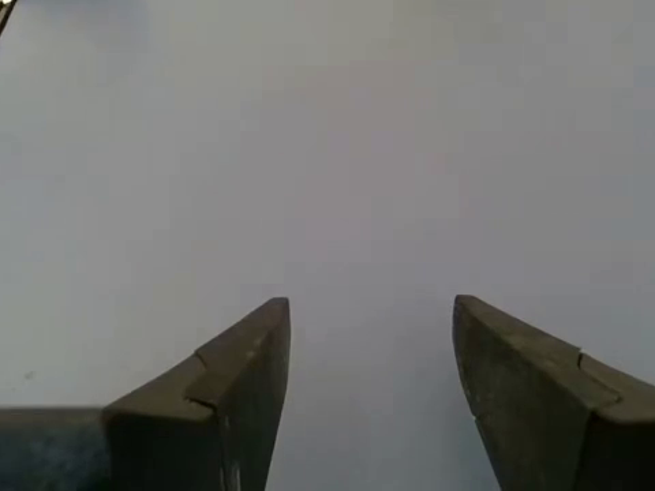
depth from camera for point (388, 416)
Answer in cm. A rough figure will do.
12 cm

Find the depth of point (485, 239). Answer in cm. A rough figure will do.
14 cm

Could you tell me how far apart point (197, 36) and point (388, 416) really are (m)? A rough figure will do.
0.22 m

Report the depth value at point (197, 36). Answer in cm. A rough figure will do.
25 cm

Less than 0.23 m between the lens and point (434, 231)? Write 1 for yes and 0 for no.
1

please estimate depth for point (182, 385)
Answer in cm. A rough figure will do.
7 cm

